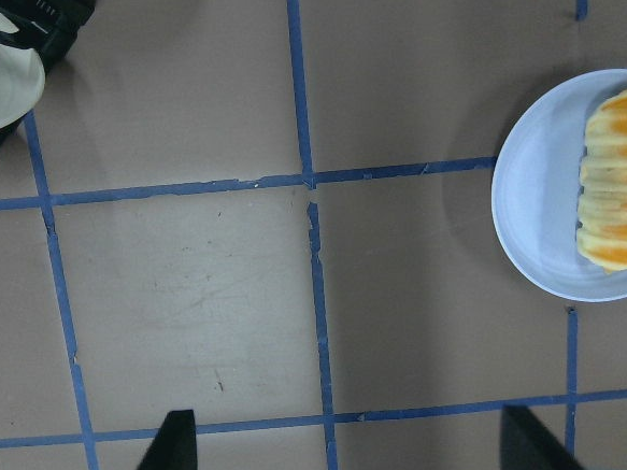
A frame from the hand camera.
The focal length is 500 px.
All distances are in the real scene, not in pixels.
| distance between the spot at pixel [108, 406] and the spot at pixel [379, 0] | 45.6 centimeters |
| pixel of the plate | [533, 212] |
